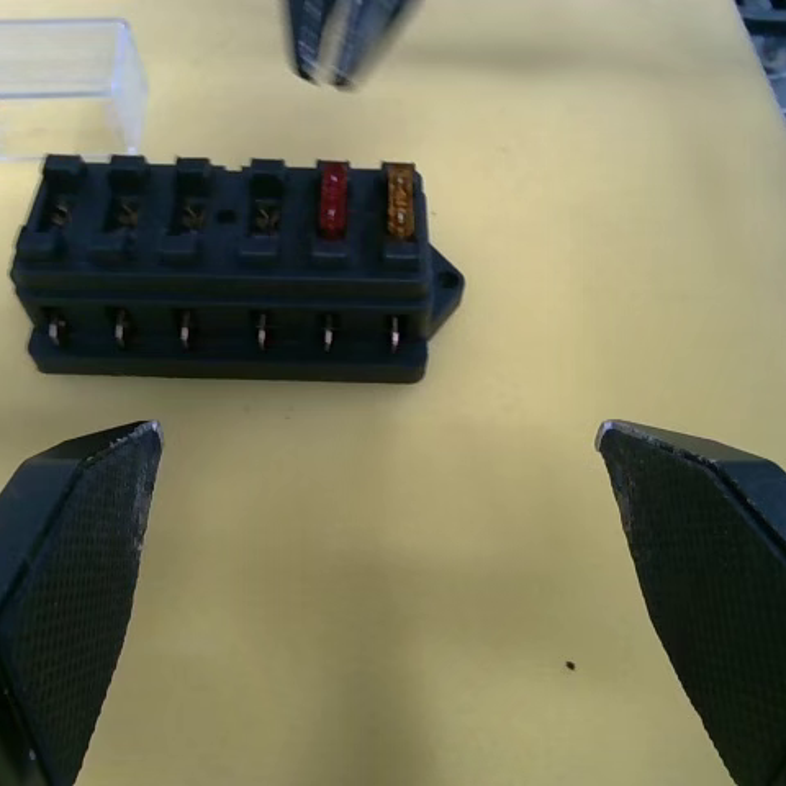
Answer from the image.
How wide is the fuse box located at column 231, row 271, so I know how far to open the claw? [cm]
Approximately 4.8 cm.

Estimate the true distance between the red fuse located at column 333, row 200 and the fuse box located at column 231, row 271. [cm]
It comes to 2.7 cm.

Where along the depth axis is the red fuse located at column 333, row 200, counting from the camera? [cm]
13.9 cm.

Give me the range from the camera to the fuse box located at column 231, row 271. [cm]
Somewhere near 13.5 cm.

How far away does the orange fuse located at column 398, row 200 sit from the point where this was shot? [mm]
Somewhere near 138 mm.

